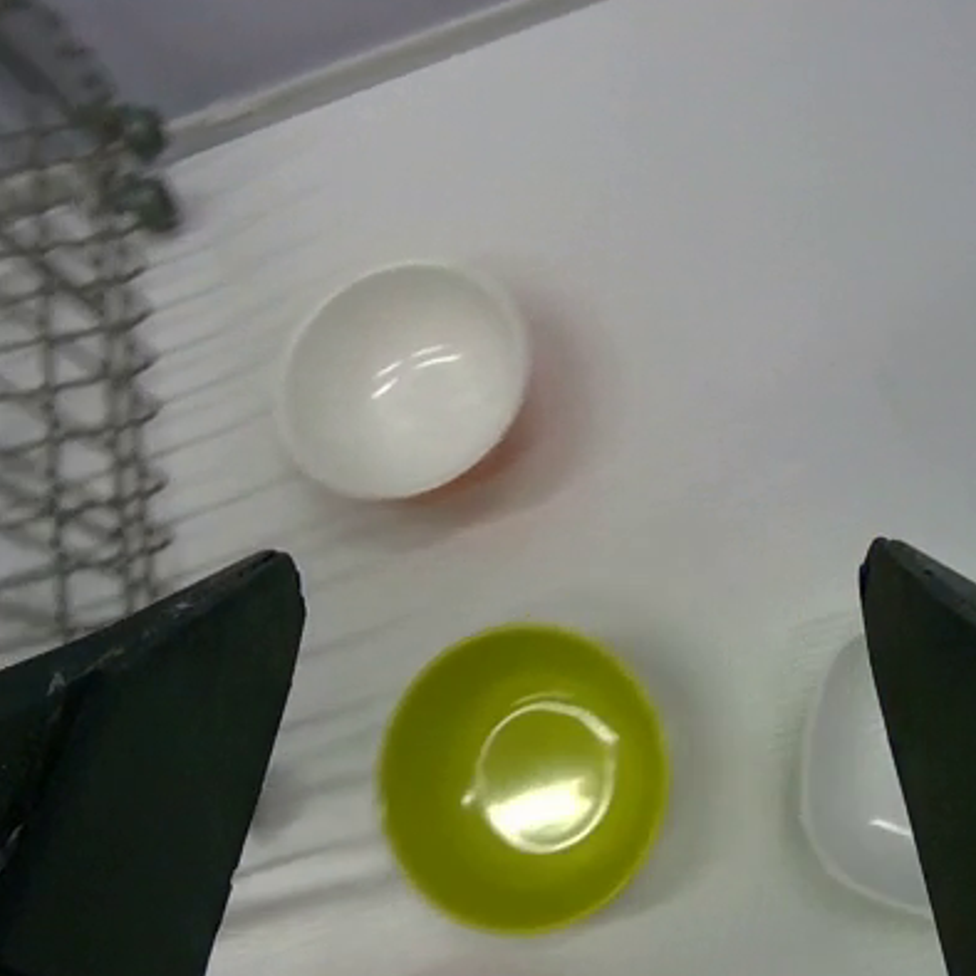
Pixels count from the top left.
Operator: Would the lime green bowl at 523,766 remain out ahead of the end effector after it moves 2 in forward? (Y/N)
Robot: Y
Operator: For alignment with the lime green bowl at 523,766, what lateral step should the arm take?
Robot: left 1.3 in
